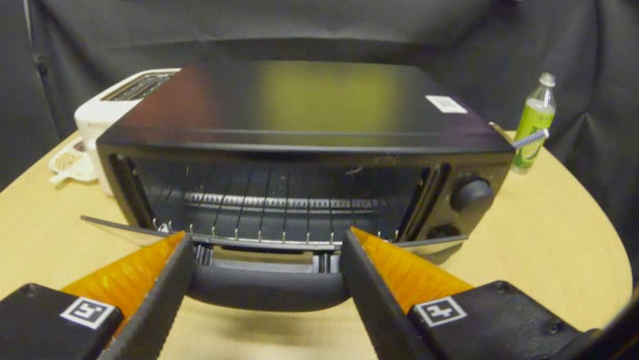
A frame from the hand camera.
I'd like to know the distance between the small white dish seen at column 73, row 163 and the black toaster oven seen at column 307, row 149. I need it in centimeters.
53.2 centimeters.
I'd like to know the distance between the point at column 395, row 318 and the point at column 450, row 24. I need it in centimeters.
85.5 centimeters.
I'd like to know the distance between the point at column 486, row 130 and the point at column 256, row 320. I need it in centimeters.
31.5 centimeters.
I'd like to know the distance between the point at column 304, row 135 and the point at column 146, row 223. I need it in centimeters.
17.9 centimeters.
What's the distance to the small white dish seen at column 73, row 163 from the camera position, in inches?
17.1 inches.
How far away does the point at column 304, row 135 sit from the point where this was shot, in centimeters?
22.1 centimeters.
